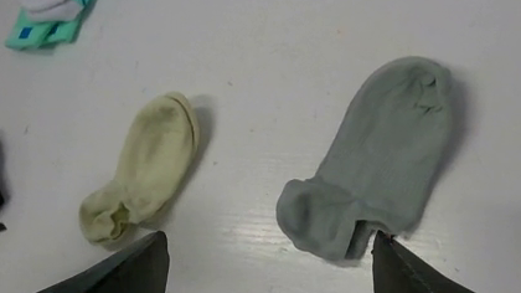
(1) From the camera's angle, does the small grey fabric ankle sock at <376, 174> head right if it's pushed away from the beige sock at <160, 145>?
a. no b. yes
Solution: b. yes
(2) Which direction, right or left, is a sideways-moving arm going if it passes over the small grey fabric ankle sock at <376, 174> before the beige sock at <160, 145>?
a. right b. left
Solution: b. left
